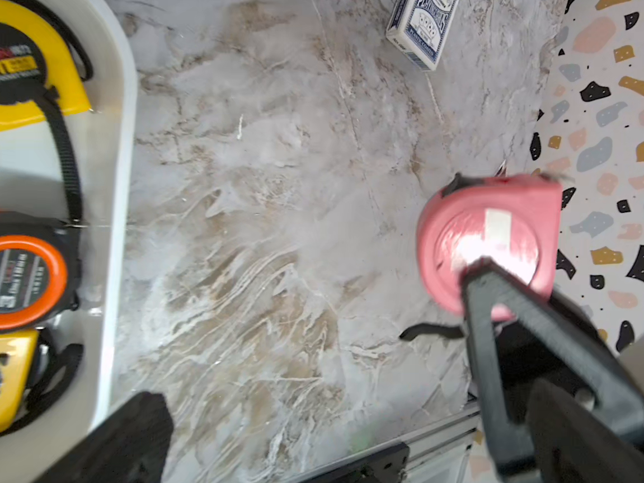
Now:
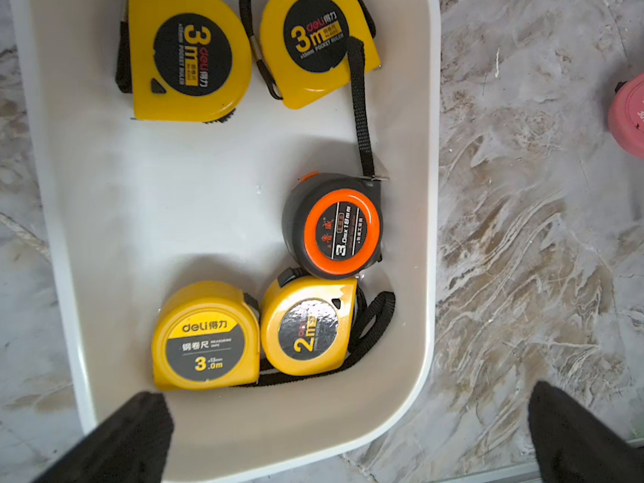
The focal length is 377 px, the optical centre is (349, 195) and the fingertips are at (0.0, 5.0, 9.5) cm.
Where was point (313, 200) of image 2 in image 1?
out of view
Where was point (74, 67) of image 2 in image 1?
out of view
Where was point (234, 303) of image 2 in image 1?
out of view
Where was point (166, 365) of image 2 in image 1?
out of view
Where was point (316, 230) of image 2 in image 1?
out of view
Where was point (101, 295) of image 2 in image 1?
out of view
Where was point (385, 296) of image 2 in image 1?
[74, 348]
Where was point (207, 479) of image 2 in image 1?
out of view
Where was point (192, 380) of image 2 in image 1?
out of view
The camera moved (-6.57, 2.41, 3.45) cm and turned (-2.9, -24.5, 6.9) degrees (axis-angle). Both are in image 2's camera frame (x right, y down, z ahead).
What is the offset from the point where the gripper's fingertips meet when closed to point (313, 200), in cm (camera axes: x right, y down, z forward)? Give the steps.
Same point in image 1: out of view, so can't triangulate
Estimated depth: about 19.7 cm
Right of the camera = (x - centre x) * depth / focal length = (313 - 349) * 19.7 / 377 = -1.9 cm
Down from the camera = (y - centre y) * depth / focal length = (200 - 195) * 19.7 / 377 = 0.3 cm
Offset = (right, down, depth) - fingertips = (-1.9, 0.3, 19.7) - (0.0, 5.0, 9.5) = (-1.9, -4.7, 10.2) cm
Would closing now pinch that exact spot? no
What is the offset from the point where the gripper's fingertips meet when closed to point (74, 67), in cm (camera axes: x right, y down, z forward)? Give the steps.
Same point in image 1: out of view, so can't triangulate
Estimated depth: about 15.1 cm
Right of the camera: about -11.1 cm
Down from the camera: about -4.8 cm
Offset = (right, down, depth) - fingertips = (-11.1, -4.8, 15.1) - (0.0, 5.0, 9.5) = (-11.1, -9.8, 5.6) cm
Would closing now pinch that exact spot? no
